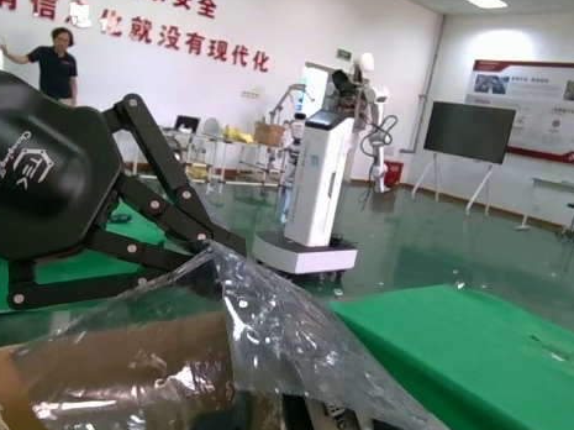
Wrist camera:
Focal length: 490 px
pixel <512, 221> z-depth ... 6845 mm.
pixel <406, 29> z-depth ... 7589 mm.
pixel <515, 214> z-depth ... 6896 mm.
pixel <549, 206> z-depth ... 6514 mm.
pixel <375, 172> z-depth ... 3397 mm.
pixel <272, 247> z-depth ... 3231 mm.
